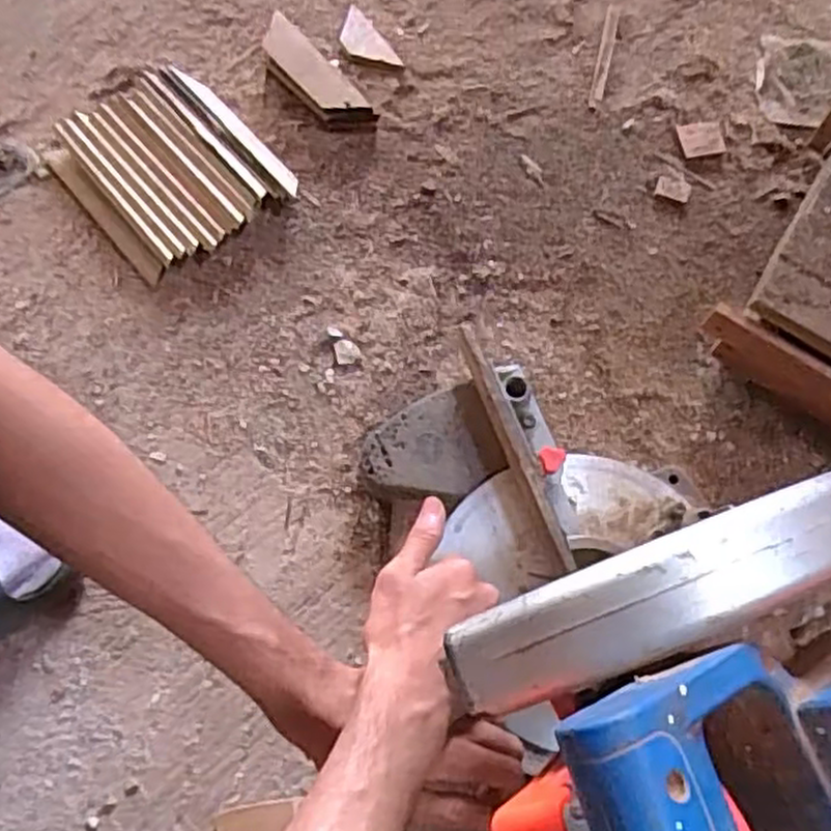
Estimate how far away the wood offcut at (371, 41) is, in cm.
75.5
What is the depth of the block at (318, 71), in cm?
72.0
